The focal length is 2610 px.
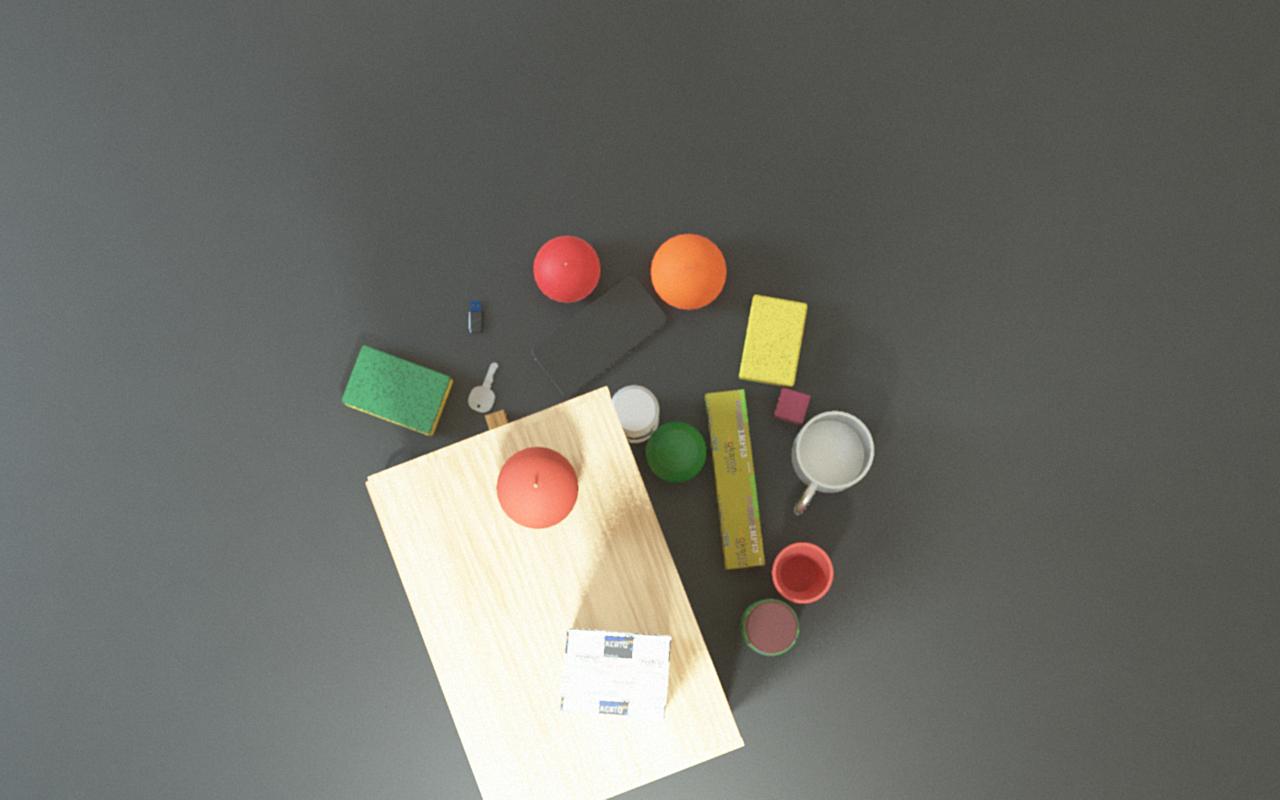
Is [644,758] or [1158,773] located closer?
[644,758]

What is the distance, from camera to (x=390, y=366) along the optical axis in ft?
9.479

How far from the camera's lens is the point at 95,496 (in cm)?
291.5

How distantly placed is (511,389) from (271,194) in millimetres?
350

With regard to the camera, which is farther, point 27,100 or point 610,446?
point 27,100

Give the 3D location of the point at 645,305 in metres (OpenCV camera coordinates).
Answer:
(0.006, -0.106, 2.923)

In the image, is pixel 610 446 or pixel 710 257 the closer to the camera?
pixel 610 446

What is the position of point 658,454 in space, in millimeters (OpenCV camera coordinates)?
(20, 60, 2857)

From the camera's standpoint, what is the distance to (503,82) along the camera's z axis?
295.2 cm

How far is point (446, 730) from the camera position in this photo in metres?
2.893

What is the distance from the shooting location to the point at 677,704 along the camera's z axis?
2306 millimetres

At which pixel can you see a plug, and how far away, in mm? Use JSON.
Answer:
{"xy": [475, 317], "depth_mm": 2923}

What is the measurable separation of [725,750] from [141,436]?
0.925m

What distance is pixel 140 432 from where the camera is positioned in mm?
2921

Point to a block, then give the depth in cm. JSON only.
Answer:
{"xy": [791, 406], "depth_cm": 289.0}

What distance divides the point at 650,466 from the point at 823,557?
0.217 metres

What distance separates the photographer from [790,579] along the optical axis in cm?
290.1

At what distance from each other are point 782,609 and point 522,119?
63.0 cm

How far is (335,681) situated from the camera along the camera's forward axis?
2898mm
